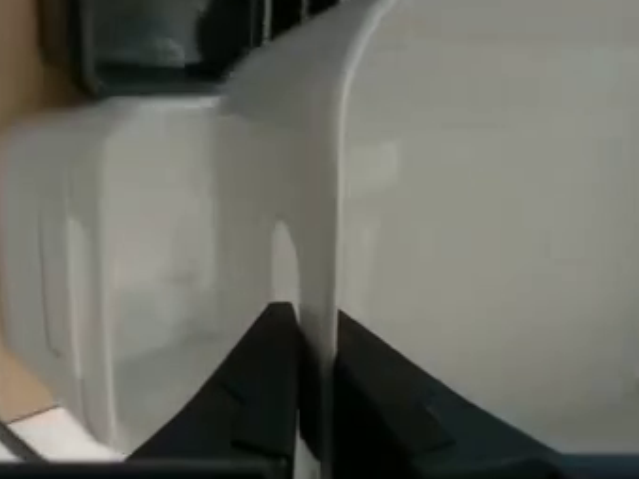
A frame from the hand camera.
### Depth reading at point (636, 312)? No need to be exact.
~21 cm

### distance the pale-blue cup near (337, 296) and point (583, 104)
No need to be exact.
I can't find the pale-blue cup in this picture.

